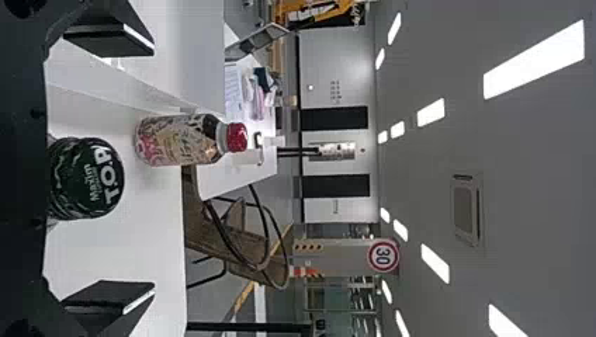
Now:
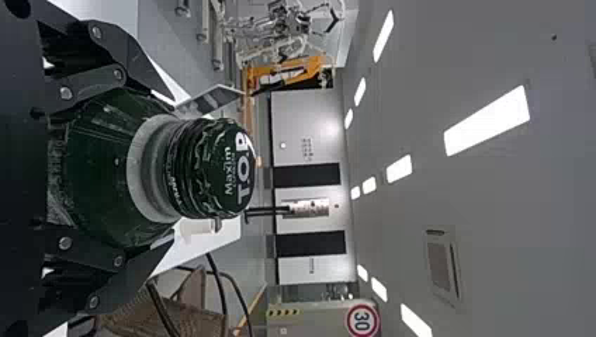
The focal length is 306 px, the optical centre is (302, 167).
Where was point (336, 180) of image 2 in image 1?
[363, 124]
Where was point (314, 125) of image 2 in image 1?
[343, 66]
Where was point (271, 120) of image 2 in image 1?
[299, 60]
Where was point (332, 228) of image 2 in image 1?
[357, 171]
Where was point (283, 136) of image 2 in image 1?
[310, 78]
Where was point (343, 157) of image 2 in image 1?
[372, 101]
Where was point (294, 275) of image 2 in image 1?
[319, 215]
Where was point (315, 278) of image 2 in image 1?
[338, 218]
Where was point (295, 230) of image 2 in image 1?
[321, 173]
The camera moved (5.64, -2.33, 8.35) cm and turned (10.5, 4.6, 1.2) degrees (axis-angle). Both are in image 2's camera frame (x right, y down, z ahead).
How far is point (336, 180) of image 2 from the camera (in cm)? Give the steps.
In image 1: (363, 124)
Lens distortion: small
Corrected for the turn = (363, 124) rotated by (-10.5, -4.6, -1.2) degrees = (337, 180)
Parallax in x = 337 - 336 = 1 px, too small to triangulate
Depth: about 769.8 cm
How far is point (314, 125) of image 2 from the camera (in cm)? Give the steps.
In image 1: (343, 66)
Lens distortion: small
Corrected for the turn = (343, 66) rotated by (-10.5, -4.6, -1.2) degrees = (316, 125)
Parallax in x = 316 - 314 = 2 px, too small to triangulate
Depth: about 777.9 cm
